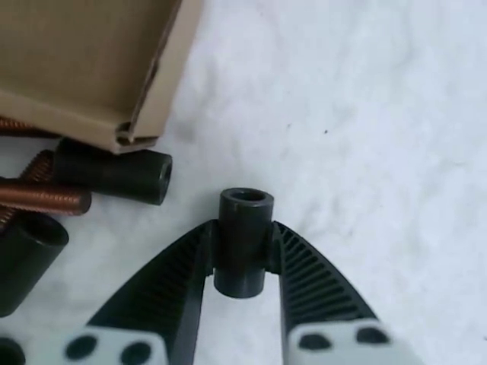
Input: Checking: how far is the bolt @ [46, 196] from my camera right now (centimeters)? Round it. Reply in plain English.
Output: The distance between the lens and the bolt @ [46, 196] is 11cm.
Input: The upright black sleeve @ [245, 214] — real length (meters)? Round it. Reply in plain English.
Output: The longest measurement of the upright black sleeve @ [245, 214] is around 0.04m.
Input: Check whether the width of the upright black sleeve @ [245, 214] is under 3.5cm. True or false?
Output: True
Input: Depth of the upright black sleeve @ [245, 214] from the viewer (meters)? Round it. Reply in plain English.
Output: The camera is separated from the upright black sleeve @ [245, 214] by 0.11m.
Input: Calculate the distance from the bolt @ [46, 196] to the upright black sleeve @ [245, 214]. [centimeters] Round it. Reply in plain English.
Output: The upright black sleeve @ [245, 214] lies at a distance from the bolt @ [46, 196] of about 6cm.
